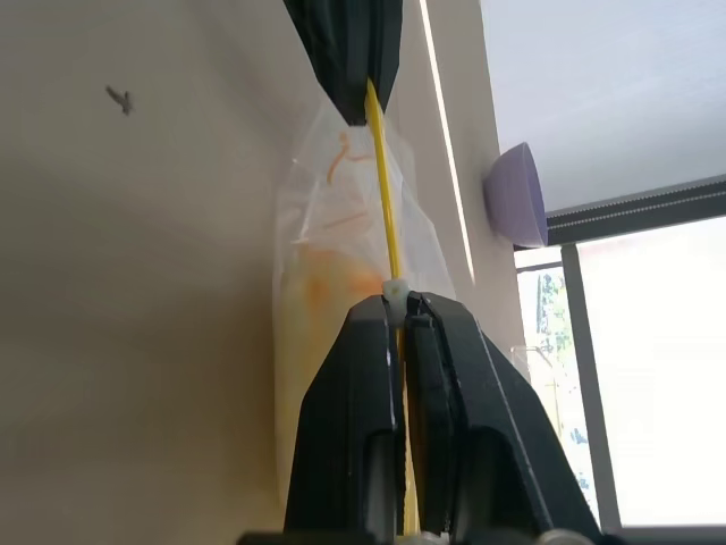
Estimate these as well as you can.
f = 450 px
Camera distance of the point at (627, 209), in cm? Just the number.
85.0

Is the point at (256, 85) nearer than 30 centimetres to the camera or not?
yes

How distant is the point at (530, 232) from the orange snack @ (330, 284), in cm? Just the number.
43.7

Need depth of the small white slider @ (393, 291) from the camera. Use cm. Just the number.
9.6

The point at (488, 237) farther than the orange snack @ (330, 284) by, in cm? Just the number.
40.6

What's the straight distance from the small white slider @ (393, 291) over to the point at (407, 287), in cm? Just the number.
0.4

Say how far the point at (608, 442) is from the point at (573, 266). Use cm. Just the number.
32.2

